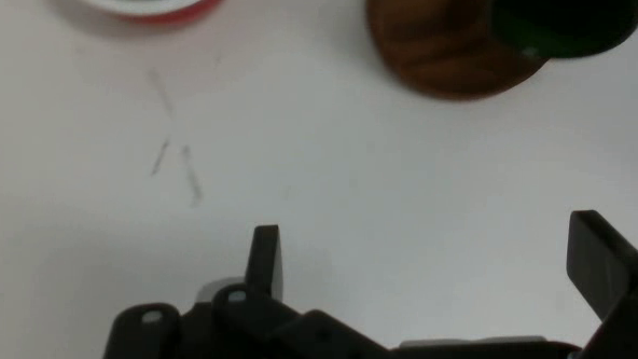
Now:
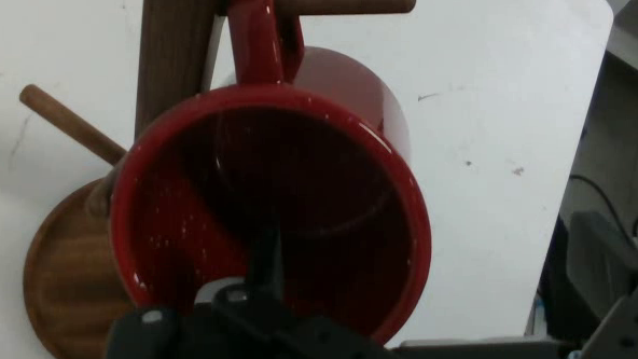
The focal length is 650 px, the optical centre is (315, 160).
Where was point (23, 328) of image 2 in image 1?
[368, 70]
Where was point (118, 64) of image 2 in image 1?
out of view
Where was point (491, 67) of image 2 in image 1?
out of view
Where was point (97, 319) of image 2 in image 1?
[430, 49]
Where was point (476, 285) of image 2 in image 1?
out of view
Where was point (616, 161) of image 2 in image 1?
out of view
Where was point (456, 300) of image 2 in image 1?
out of view
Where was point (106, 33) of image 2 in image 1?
out of view
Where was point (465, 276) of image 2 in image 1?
out of view
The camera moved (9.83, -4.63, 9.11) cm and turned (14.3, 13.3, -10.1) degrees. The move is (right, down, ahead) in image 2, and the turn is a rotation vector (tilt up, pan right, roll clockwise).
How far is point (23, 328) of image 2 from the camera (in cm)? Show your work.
Same point in image 1: (368, 70)
Lens distortion: small
Corrected for the turn = (368, 70) rotated by (-14.3, -13.3, 10.1) degrees = (217, 230)
Parallax in x = 217 - 23 = 194 px
Pixels from centre = 217 - 315 = -98 px
Depth = (focal length * move right - pixels from centre * move ahead) / parallax = (650 * 9.83 - (-98) * 9.11) / 194 = (6389.5 - (-892.78)) / 194 = 7282.28 / 194 = 37.5 cm
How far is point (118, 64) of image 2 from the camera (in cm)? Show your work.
Same point in image 1: out of view, so can't triangulate
Depth by eye ~ 48.7 cm
